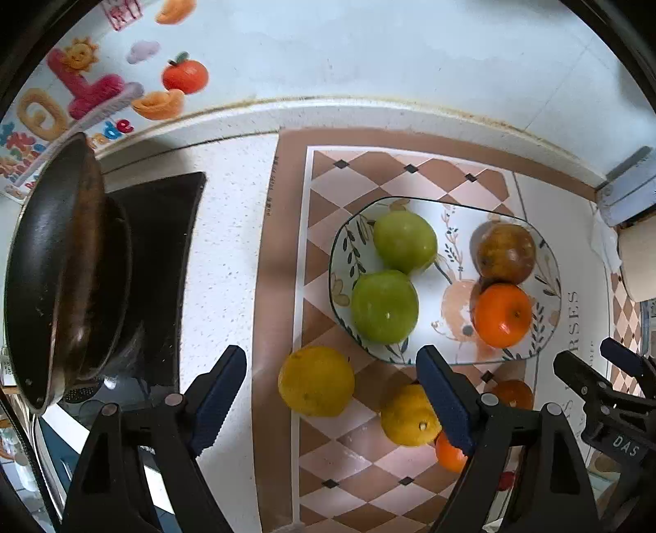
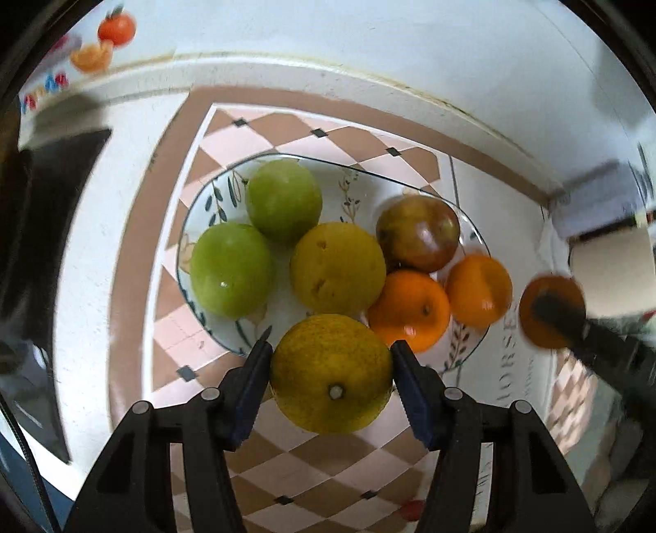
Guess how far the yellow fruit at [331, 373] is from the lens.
8.5 cm
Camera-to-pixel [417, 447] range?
19.5 cm
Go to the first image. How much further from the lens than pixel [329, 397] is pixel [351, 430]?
3.9 cm
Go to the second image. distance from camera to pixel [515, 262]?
26.4 cm
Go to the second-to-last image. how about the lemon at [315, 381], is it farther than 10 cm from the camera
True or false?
True
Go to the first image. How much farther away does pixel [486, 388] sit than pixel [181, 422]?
15.5 cm
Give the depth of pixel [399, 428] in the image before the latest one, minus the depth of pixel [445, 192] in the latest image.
-8.0 cm
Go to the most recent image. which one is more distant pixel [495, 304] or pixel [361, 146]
Pixel [361, 146]
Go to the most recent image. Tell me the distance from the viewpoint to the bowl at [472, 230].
21.6 cm
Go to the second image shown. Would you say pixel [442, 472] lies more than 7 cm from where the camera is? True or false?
False
